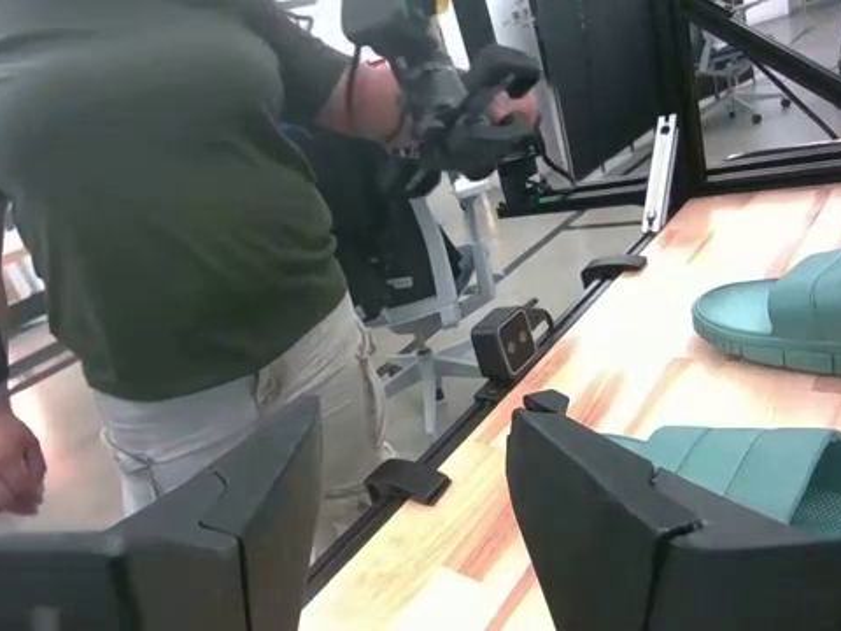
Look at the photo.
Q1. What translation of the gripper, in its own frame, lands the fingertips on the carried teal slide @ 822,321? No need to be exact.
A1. Right by 27 cm / down by 7 cm / forward by 22 cm.

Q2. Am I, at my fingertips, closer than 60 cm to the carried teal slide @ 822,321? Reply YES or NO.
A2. YES.

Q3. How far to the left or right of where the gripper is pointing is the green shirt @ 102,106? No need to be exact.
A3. Left by 22 cm.

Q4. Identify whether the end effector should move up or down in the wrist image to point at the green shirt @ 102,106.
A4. Up.

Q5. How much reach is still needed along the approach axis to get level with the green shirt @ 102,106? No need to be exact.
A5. 39 cm.

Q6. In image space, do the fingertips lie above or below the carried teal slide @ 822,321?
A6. Below.

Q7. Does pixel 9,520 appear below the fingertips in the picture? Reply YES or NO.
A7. YES.

